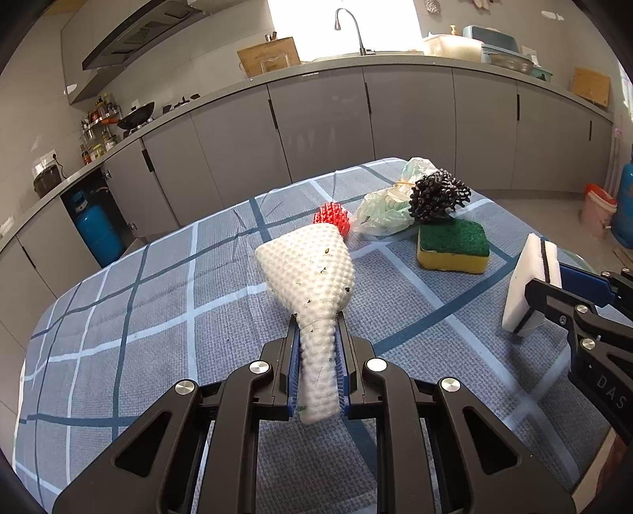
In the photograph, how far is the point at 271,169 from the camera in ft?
3.786

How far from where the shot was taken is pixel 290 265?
12.4 centimetres

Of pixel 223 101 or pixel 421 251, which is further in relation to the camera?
pixel 223 101

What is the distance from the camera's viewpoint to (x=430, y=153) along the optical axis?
1.011 metres

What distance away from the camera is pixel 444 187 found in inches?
7.81

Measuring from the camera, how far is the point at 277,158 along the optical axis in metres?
1.114

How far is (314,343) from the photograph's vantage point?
99 millimetres

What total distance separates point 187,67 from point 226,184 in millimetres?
1075

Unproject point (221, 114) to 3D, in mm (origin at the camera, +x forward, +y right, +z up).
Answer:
(969, -443, 692)

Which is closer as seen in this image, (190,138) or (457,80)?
(457,80)

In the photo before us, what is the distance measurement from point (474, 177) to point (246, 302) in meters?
1.322

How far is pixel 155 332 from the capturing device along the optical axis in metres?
0.210

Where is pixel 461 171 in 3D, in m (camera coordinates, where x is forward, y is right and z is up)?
(1.042, 0.759, 0.450)

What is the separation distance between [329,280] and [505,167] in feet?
4.718

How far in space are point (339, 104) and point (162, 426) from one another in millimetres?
1142

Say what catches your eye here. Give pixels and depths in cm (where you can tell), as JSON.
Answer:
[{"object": "checked blue tablecloth", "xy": [158, 308], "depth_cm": 23.6}, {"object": "sponge", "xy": [530, 269]}, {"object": "white foam net sleeve", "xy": [309, 261]}]

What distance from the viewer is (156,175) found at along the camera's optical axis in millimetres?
1188

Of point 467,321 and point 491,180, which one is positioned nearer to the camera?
point 467,321
